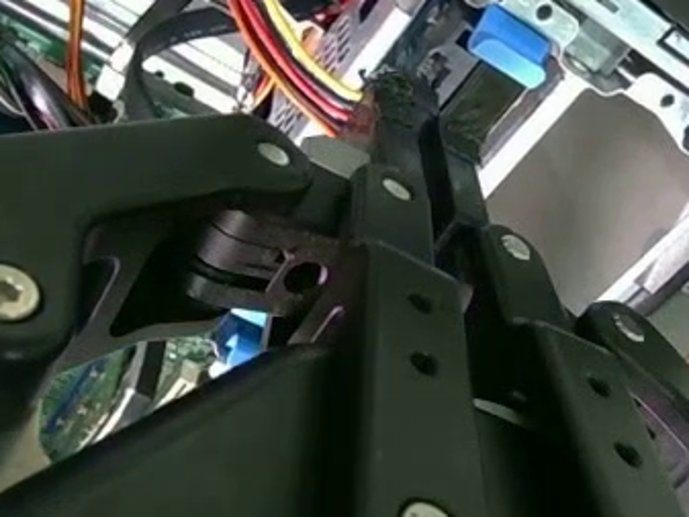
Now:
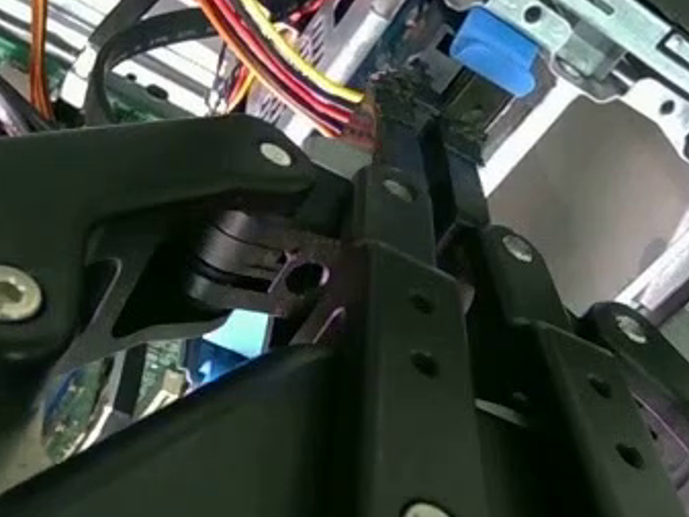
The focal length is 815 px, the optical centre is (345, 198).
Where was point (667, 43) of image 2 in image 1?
[667, 40]
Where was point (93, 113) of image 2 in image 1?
[125, 105]
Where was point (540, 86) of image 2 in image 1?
[550, 80]
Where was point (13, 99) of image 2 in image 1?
[52, 90]
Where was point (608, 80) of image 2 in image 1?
[613, 76]
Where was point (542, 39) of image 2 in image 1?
[553, 36]
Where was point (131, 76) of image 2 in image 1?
[160, 73]
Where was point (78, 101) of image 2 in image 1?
[113, 94]
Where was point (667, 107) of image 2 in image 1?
[667, 100]
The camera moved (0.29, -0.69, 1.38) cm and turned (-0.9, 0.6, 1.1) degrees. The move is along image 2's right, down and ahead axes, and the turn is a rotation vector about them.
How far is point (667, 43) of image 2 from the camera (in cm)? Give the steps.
Same point in image 1: (667, 40)
Lens distortion: small
Without the rotation = (667, 40) rotated by (0.9, -0.6, -1.1) degrees = (655, 21)
Disparity in y = 21 - 43 = -22 px
Pixels from centre = 21 - 198 = -177 px
Depth = (focal length * move down - pixels from centre * move ahead) / disparity = (815 * (-0.69) - (-177) * 1.38) / (-22) = (-562.35 - (-244.26)) / (-22) = -318.09 / (-22) = 14.5 cm
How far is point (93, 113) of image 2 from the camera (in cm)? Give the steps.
Same point in image 1: (125, 105)
Lens distortion: small
Without the rotation = (125, 105) rotated by (0.9, -0.6, -1.1) degrees = (114, 96)
Disparity in x = 114 - 93 = 21 px
Pixels from centre = 114 - 345 = -231 px
Depth = (focal length * move right - pixels from centre * move ahead) / disparity = (815 * 0.29 - (-231) * 1.38) / 21 = (236.35 - (-318.78)) / 21 = 555.13 / 21 = 26.4 cm
